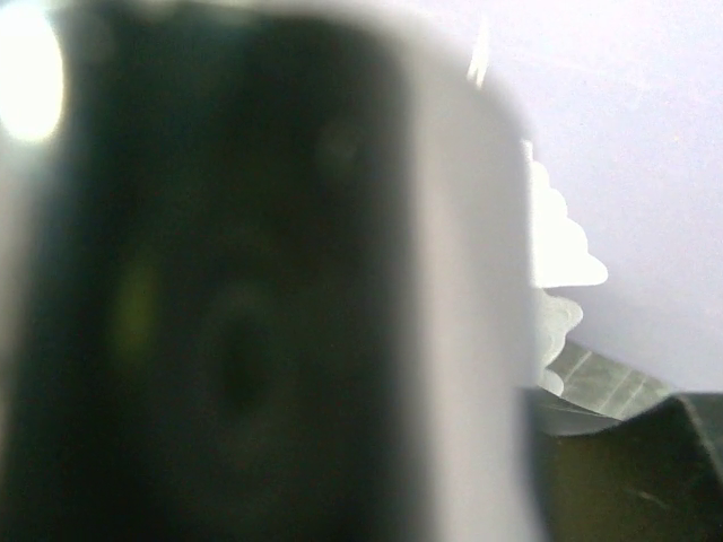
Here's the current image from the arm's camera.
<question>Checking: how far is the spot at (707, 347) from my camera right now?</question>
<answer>50.9 centimetres</answer>
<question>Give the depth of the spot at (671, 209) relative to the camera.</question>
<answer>44.8 centimetres</answer>
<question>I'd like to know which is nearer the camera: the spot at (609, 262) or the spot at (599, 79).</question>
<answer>the spot at (599, 79)</answer>
